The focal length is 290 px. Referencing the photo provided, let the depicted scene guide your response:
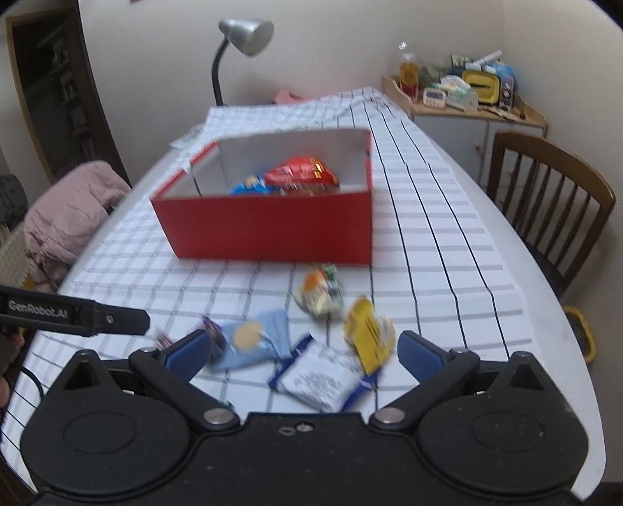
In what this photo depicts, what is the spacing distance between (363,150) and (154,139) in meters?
1.10

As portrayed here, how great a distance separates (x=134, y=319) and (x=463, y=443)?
19.8cm

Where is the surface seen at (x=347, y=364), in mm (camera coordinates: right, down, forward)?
(37, 87, 240)

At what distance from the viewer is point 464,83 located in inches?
28.62

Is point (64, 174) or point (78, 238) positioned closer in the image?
point (78, 238)

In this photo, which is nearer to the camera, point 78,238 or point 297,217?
point 297,217

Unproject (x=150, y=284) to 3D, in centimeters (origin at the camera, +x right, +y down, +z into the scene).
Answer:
(-21.8, 2.9, 37.1)

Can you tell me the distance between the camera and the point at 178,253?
39.7cm

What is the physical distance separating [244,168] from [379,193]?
247 mm

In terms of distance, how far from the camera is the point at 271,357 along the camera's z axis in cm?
26.4

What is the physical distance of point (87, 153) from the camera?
2.43 metres

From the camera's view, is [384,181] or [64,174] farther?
[64,174]

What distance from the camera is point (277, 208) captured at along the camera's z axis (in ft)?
0.98

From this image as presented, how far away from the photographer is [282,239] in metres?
0.34

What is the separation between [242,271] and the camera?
36.8 cm

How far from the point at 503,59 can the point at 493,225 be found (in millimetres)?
1077

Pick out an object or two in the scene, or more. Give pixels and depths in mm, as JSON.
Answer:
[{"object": "side cabinet", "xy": [449, 141], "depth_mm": 814}, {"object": "white-blue packet", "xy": [323, 380], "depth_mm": 233}, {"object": "wooden chair", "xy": [545, 202], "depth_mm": 684}, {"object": "desk lamp", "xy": [241, 43], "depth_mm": 663}, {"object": "pink jacket", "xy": [66, 218], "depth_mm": 800}]

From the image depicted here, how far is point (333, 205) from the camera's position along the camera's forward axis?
0.29 m
